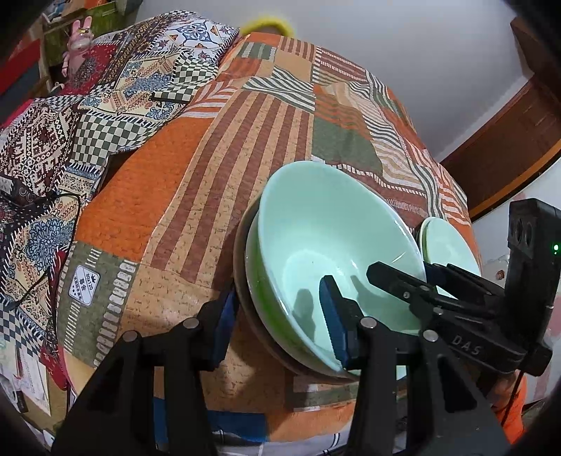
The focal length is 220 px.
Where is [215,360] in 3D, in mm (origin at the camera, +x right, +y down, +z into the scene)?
(-24, 49, 65)

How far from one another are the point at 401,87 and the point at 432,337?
1.906 m

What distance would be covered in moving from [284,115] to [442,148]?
99.31 inches

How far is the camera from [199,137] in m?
0.205

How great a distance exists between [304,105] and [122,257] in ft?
1.067

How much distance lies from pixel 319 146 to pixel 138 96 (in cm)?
35.3

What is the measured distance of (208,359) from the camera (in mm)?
62

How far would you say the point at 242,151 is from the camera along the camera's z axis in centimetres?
21.1

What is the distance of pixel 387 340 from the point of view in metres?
0.063

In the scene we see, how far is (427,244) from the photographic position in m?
0.202

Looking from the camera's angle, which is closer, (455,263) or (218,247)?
(218,247)

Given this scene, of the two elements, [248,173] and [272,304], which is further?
[248,173]

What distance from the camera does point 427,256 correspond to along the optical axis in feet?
0.622

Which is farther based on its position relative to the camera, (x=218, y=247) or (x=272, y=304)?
(x=218, y=247)

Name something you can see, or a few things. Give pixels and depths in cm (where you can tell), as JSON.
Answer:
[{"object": "patchwork quilt", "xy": [196, 196], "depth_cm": 17.1}, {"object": "pink toy rabbit", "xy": [79, 42]}]

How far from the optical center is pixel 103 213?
14.0 centimetres

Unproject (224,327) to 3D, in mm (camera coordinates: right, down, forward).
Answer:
(-25, 44, 84)

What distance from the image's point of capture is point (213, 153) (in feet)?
0.644
